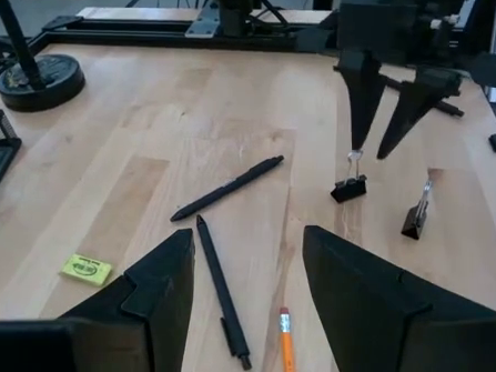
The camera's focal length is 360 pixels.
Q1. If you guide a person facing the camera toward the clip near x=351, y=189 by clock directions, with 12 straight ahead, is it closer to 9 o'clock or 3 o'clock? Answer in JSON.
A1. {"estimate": "9 o'clock"}

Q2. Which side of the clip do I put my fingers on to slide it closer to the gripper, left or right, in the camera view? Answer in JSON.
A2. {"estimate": "right"}

